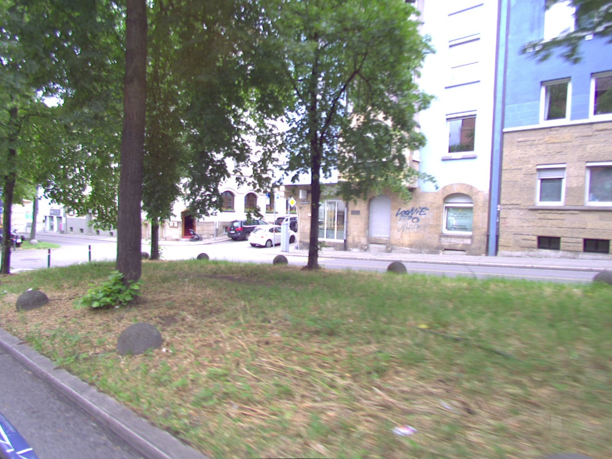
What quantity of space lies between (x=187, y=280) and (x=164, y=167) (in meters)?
2.72

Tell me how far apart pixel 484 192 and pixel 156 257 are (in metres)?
16.3

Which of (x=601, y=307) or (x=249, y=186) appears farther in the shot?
(x=249, y=186)

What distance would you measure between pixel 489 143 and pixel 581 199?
4.06 m

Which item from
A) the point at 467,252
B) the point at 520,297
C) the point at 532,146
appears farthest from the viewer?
the point at 467,252

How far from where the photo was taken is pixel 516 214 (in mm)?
16055

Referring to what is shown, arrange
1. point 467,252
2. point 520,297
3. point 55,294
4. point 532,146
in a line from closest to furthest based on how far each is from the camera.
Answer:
1. point 520,297
2. point 55,294
3. point 532,146
4. point 467,252

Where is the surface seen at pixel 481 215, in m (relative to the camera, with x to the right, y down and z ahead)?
(7.67, -0.60, 16.94)

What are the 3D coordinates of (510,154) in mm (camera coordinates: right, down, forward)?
(8537, -3042, 16187)

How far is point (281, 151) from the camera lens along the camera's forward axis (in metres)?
10.2

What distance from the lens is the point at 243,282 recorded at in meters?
8.44

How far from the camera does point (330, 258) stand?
1909cm

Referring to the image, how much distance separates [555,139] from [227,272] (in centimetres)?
1367

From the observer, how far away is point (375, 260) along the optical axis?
17.4 m

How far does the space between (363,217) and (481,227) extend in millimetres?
6002

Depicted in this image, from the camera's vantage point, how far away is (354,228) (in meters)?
21.1

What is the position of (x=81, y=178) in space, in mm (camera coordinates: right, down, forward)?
(-6261, -1399, 10476)

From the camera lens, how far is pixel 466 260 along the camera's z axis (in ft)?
51.6

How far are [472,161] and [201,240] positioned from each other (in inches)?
886

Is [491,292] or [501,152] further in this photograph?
[501,152]

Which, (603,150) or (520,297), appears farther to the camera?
(603,150)

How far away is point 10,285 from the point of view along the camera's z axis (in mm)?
9427

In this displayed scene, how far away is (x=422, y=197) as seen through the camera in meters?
18.6
